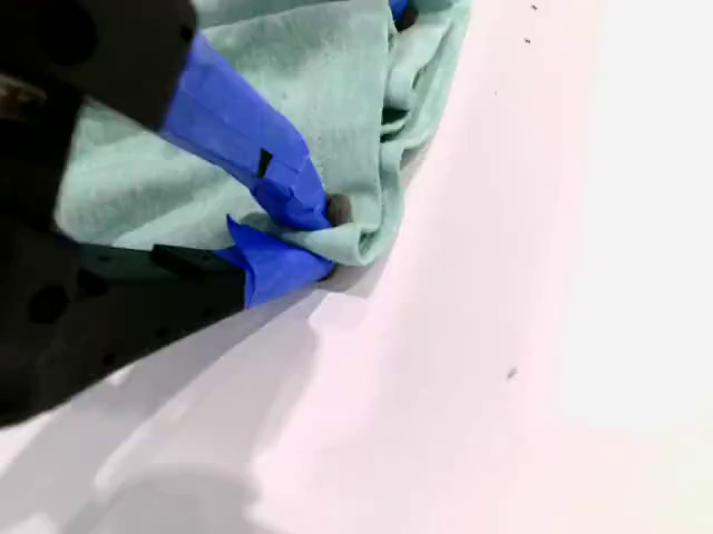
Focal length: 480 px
Find the distance between the surface at column 560, row 515 and the camera.
(1) 15.5 inches
(2) 30.0 inches
(3) 4.2 inches
(4) 8.1 inches
(3)

Tell me how far it is between the surface at column 560, row 515 and the surface at column 695, row 345.
(1) 2.1 inches
(2) 1.1 inches
(1)

depth from camera for the surface at column 516, row 431
(1) 8.3 inches
(2) 4.6 inches
(3) 15.2 inches
(4) 27.8 inches
(2)

Estimate the camera's range to the surface at column 695, row 345.
(1) 2.1 inches
(2) 4.5 inches
(2)

Let me check the distance from the surface at column 623, row 181 to the surface at column 658, row 369.
(1) 1.1 inches
(2) 4.6 inches
(3) 2.3 inches
(4) 0.5 inches
(3)

Please tell me the depth of the surface at column 658, row 369 as seen from the camera.
(1) 4.5 inches
(2) 6.9 inches
(3) 10.6 inches
(1)

